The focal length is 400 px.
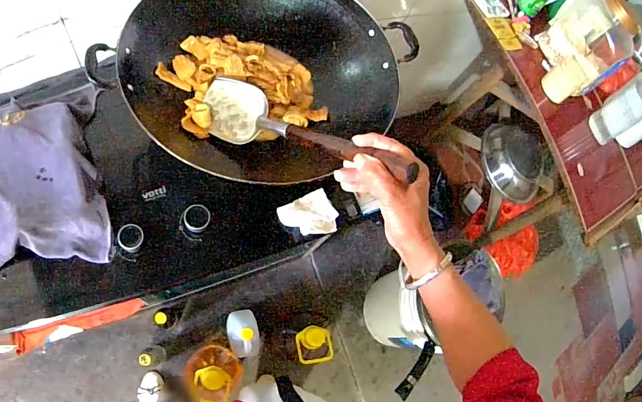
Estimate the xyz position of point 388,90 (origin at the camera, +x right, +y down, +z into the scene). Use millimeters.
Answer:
(116, -176, 624)

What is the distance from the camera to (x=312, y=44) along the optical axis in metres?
0.666

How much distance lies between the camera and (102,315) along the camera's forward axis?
99.0cm

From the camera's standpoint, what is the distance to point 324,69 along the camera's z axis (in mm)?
662

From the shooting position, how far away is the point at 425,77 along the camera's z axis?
143.3cm

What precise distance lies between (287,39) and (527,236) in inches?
51.95

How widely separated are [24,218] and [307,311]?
985mm

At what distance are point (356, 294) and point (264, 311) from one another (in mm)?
325

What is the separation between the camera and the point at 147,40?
1.749 ft

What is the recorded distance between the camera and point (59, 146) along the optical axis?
52.0cm

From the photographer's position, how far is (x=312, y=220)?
637 millimetres

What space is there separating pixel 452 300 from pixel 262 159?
0.371m

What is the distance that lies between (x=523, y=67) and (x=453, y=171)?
2.018ft

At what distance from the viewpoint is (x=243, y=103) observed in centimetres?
55.6

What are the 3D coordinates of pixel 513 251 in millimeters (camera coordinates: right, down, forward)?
(816, 198, 1500)

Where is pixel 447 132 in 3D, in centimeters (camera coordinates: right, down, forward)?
(55.0, -28.3, 160.7)

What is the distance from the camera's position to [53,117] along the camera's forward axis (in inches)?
20.94

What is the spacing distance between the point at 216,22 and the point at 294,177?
307 mm

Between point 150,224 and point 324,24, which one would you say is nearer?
point 324,24
